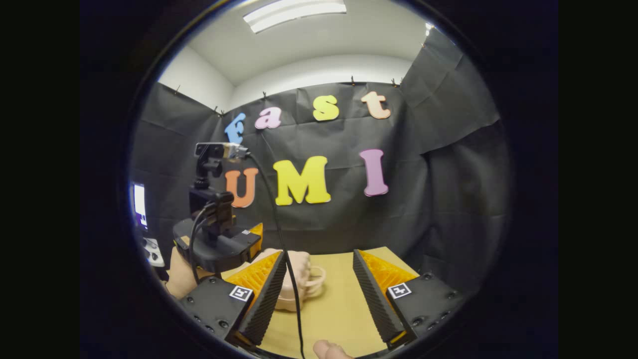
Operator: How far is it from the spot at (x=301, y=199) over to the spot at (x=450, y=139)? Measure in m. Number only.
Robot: 1.049
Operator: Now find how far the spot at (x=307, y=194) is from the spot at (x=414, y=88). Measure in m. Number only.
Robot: 1.227
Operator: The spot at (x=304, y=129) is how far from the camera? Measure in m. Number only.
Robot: 1.058
